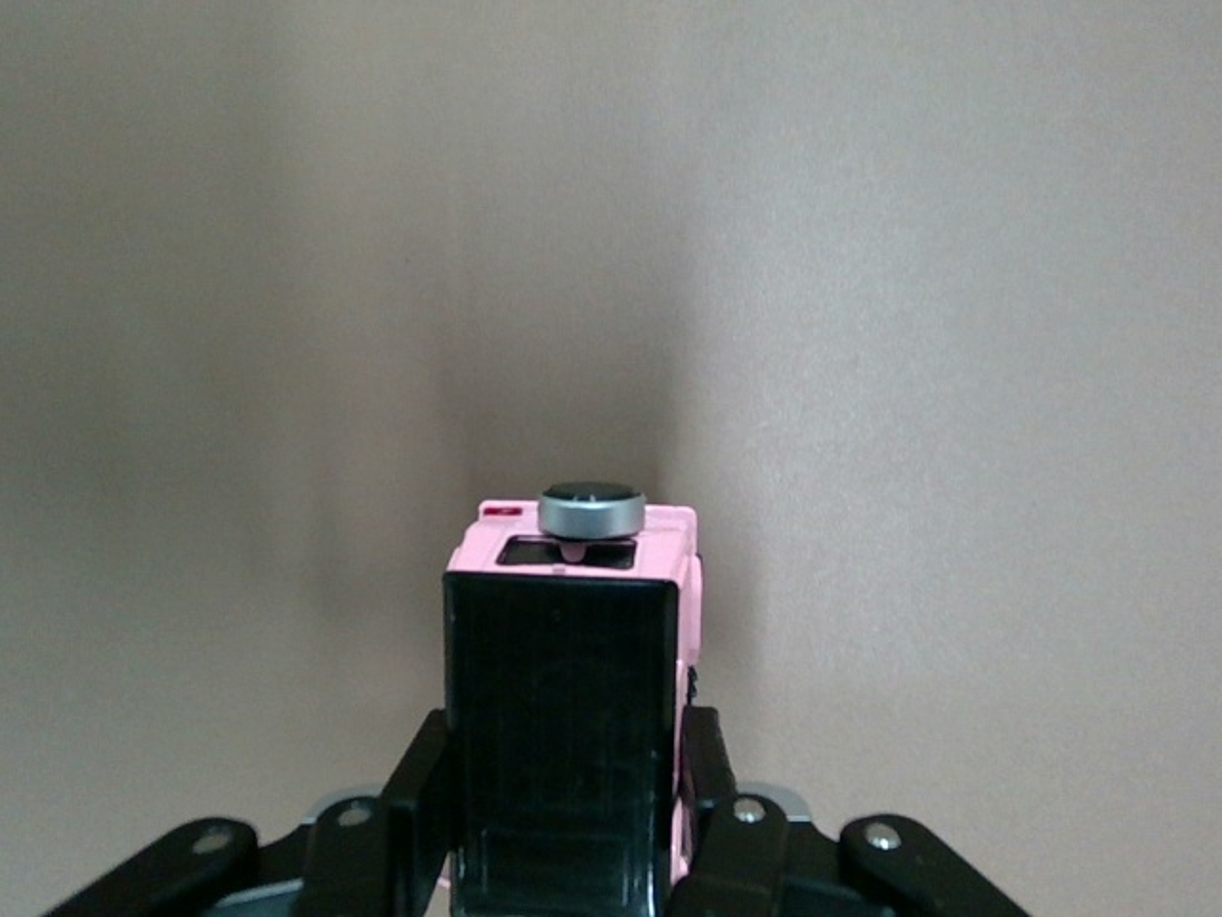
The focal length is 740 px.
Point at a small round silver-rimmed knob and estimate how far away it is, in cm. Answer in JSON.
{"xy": [583, 511], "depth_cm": 13.4}
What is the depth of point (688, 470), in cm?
19.8
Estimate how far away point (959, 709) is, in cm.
19.9
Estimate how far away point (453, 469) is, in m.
0.203
